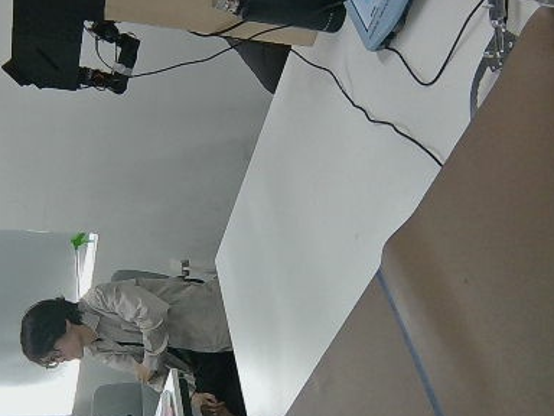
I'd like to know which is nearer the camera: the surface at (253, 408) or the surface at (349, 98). surface at (349, 98)
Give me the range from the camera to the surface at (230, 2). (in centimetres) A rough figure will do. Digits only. 112
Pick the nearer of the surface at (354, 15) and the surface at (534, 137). surface at (534, 137)
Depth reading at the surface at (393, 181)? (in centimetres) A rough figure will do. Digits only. 100
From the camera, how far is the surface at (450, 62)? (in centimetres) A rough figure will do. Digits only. 89
